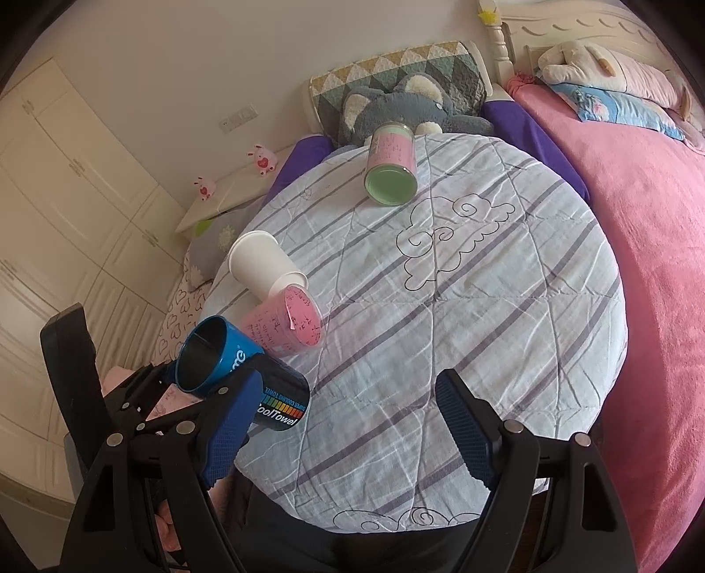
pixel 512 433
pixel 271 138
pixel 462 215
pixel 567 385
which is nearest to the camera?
pixel 512 433

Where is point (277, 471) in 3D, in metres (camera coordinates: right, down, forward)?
(-0.067, 0.162, 0.219)

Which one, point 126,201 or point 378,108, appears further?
point 126,201

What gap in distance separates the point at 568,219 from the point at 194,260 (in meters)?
1.462

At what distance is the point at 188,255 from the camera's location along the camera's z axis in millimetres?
1419

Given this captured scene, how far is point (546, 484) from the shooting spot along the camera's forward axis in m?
0.133

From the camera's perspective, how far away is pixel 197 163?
144.5 cm

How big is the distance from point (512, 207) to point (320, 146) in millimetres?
895

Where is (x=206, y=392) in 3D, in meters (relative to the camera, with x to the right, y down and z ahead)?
(-0.096, 0.061, 0.161)

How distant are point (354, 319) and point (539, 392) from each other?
0.616 feet

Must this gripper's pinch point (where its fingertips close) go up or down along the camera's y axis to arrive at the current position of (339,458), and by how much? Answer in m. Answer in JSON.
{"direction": "down", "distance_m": 0.096}

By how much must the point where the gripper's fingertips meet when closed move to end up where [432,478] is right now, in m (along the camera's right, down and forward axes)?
(0.064, 0.097, 0.038)

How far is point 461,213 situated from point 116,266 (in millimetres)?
1987

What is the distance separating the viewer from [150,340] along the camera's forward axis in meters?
1.557

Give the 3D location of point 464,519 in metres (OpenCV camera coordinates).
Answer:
(0.091, 0.167, 0.146)

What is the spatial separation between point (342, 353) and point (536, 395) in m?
0.180

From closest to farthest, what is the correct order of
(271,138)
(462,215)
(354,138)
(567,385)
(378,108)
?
(567,385)
(462,215)
(378,108)
(354,138)
(271,138)

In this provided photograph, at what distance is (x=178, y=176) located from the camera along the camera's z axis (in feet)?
5.080

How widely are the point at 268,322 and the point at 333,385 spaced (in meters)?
0.084

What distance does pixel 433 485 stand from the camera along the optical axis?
0.165 metres

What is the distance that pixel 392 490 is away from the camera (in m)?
0.175

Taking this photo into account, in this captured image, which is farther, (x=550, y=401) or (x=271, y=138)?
(x=271, y=138)

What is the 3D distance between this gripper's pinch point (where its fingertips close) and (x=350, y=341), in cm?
13.4

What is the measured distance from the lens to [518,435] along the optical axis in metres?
0.066

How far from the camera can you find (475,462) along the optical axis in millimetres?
72

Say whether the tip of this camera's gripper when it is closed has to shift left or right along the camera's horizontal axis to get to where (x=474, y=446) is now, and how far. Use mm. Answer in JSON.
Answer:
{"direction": "right", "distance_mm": 41}

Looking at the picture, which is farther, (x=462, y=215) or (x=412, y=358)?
(x=462, y=215)
